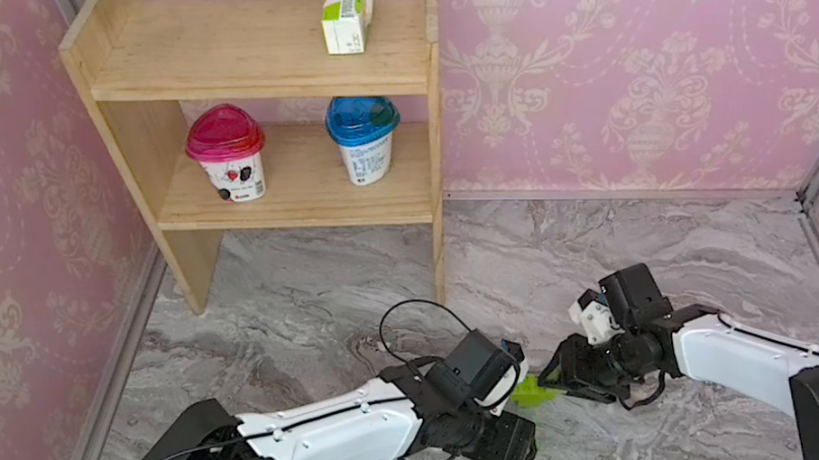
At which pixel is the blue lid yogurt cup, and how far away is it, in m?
(365, 125), 0.878 m
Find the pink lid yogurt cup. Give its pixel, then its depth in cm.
(227, 139), 84.7 cm
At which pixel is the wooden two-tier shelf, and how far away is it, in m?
(119, 36), 0.801 m
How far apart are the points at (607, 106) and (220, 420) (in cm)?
83.8
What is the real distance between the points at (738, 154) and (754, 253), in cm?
18.2
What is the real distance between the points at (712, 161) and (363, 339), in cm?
70.0
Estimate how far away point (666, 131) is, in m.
1.151
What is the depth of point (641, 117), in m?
1.128
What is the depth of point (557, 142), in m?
1.171
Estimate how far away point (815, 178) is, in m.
1.215
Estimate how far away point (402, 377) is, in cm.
65.8
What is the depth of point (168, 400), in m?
0.977
